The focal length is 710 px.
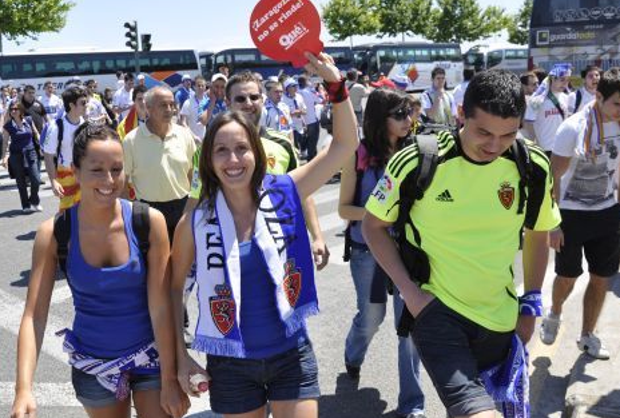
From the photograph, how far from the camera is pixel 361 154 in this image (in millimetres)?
4171

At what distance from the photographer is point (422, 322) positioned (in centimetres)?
273

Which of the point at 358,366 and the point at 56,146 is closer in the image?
the point at 358,366

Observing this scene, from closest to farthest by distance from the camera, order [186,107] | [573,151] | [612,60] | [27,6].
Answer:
[573,151], [186,107], [612,60], [27,6]

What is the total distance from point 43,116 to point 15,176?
1746 mm

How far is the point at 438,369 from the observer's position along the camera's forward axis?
103 inches

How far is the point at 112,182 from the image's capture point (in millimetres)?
2676

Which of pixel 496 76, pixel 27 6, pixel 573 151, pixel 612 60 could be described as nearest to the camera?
pixel 496 76

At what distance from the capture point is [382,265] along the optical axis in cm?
282

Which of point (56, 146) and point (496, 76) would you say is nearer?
point (496, 76)

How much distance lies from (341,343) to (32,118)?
848 centimetres

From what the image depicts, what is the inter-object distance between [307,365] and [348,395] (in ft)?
6.18

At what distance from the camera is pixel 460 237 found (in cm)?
269

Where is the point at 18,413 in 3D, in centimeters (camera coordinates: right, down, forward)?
(-103, 72, 246)

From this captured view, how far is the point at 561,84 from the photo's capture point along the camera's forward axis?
32.3ft

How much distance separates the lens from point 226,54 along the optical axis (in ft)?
120

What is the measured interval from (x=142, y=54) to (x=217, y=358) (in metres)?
34.5

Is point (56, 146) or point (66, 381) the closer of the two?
point (66, 381)

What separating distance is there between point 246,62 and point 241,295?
3540 cm

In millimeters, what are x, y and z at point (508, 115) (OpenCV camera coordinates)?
(697, -329, 2504)

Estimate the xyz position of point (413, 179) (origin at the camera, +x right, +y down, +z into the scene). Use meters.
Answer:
(0.39, -0.11, 2.69)

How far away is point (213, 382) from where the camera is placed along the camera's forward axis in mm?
2633

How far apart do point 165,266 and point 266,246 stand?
1.34ft
